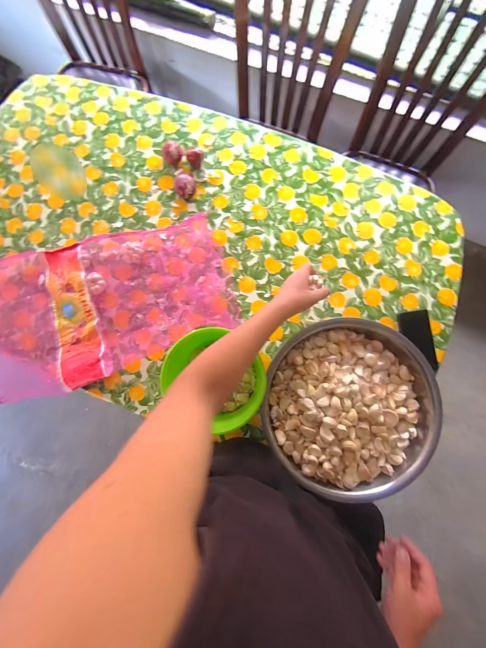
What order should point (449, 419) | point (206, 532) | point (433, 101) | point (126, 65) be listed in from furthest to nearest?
point (449, 419), point (126, 65), point (433, 101), point (206, 532)

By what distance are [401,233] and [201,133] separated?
0.64 m

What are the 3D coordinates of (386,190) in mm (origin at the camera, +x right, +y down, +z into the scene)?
(393, -366, 762)

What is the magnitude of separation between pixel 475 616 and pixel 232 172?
2007 millimetres

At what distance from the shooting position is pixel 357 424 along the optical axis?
59.1 centimetres

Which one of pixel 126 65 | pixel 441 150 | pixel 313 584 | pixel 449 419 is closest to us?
pixel 313 584

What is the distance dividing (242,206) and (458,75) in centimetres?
78.5

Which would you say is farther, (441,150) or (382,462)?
(441,150)

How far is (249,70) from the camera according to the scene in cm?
99.3

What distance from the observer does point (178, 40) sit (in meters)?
1.14

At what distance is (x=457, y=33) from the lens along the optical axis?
2.561 ft

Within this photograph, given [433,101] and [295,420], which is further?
[433,101]

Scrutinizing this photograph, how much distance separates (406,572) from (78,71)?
1915 mm

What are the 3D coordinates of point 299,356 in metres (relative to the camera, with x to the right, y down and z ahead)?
(0.128, 0.072, 0.626)

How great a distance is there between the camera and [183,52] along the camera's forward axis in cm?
118.7

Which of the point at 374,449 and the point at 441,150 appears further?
the point at 441,150

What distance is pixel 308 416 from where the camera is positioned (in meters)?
0.59

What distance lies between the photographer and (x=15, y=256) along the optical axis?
2.497ft

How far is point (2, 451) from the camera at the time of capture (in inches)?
55.04

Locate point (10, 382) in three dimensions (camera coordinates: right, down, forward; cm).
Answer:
(-70.0, 17.5, 83.8)

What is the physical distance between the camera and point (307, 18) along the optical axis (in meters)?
0.83

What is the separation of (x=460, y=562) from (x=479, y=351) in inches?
38.40

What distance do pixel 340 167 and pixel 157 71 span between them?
1059mm
